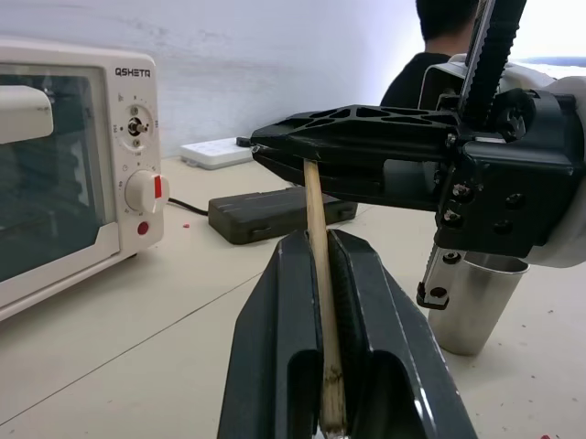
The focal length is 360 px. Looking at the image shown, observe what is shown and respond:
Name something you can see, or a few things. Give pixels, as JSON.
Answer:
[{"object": "thin pale tan wooden skewer", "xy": [318, 264]}]

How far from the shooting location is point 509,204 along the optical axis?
4.39 inches

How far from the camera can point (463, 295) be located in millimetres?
268

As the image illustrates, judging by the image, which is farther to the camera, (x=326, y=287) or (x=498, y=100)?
(x=498, y=100)

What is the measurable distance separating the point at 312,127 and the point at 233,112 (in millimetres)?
694

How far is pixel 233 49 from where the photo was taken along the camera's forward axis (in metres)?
0.734

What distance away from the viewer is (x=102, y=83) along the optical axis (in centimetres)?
25.5

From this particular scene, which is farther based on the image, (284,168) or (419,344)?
(284,168)

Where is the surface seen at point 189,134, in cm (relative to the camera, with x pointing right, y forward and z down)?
(-19.7, 71.6, -17.3)

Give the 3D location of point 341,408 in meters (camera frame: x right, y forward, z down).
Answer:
(0.009, 0.065, 0.034)

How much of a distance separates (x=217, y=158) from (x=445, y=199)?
60.1 centimetres

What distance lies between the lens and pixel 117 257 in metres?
0.311

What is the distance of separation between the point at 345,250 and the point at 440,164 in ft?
0.237

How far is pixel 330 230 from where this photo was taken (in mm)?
94

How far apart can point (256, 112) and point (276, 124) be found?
0.716 metres

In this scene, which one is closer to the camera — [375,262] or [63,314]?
[375,262]

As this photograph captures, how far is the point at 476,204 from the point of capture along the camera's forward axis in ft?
0.370

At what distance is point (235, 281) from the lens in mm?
349
